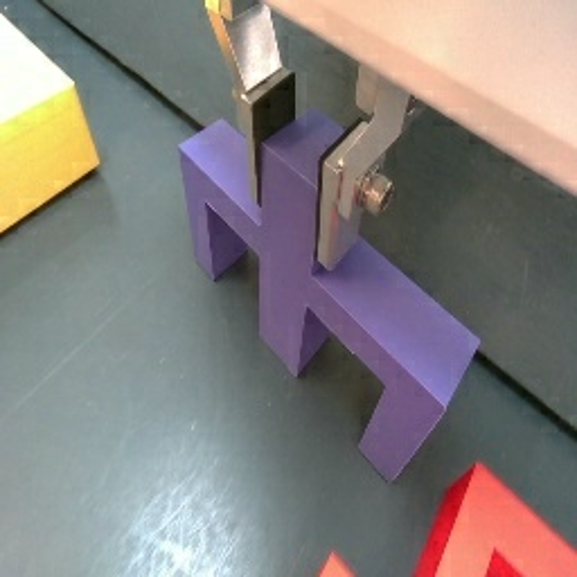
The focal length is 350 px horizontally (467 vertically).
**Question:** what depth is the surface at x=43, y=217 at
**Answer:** 24.8 centimetres

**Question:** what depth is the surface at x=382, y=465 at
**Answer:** 17.2 centimetres

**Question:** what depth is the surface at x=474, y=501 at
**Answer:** 14.4 centimetres

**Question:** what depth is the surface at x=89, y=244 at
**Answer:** 23.9 centimetres

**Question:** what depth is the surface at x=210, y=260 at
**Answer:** 21.8 centimetres

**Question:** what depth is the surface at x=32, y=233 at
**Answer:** 24.1 centimetres

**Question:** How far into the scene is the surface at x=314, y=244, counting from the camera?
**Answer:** 13.8 centimetres

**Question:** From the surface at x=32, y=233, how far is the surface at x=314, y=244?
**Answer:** 21.2 centimetres

